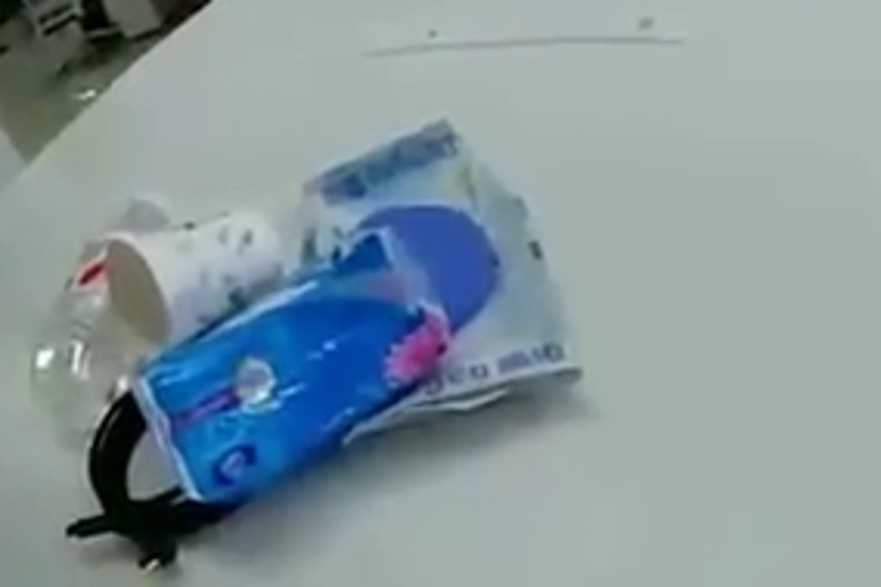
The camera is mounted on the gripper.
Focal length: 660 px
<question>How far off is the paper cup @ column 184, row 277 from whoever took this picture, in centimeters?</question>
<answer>30.3cm.</answer>
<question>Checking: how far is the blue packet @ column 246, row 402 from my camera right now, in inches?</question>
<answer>10.5in.</answer>
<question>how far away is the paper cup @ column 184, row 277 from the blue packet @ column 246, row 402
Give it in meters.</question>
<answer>0.081m.</answer>
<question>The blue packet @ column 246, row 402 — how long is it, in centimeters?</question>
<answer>13.1cm.</answer>
